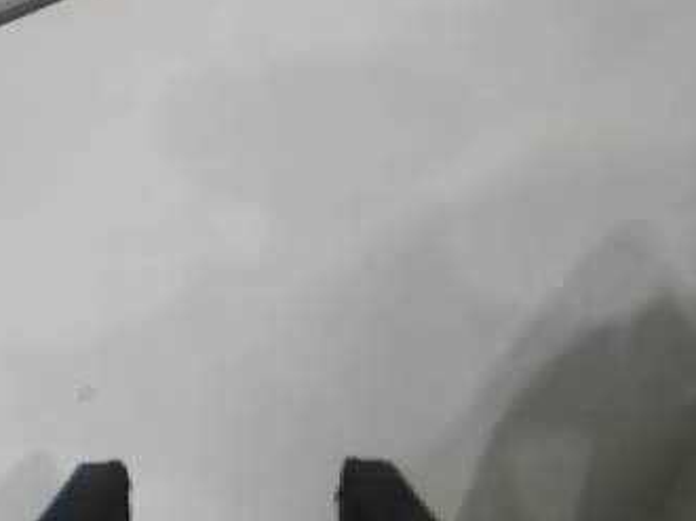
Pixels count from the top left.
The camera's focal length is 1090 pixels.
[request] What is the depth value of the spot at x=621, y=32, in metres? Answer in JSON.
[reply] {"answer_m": 0.387}
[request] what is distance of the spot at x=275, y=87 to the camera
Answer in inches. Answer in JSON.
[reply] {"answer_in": 12.9}
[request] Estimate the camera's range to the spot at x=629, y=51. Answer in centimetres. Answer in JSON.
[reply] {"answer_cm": 38.6}
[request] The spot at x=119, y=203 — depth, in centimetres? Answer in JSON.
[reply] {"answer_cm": 29.7}
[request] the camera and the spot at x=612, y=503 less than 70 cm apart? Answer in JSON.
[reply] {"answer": true}
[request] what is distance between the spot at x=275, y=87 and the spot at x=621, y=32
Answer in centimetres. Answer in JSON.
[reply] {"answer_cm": 13.1}
